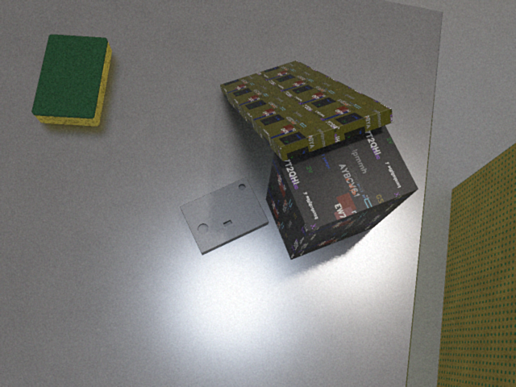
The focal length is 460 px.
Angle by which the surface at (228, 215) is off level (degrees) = 1 degree
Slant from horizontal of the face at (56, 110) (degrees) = 1 degree
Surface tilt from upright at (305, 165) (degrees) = 90 degrees
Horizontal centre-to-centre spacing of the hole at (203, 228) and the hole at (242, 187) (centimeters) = 7 centimetres
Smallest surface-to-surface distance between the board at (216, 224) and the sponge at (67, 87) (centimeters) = 15 centimetres
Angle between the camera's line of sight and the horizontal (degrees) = 72 degrees
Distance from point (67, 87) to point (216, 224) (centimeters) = 24 centimetres
